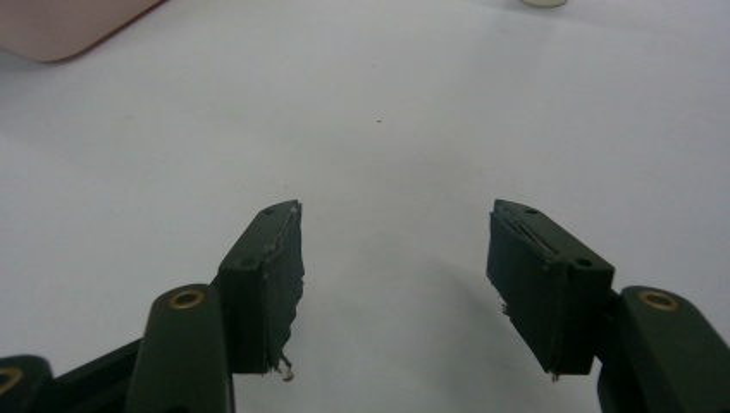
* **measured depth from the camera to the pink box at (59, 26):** 19.2 cm
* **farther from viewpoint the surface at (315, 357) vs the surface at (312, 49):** the surface at (312, 49)
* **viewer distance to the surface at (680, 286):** 11.8 cm
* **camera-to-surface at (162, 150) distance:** 16.3 cm
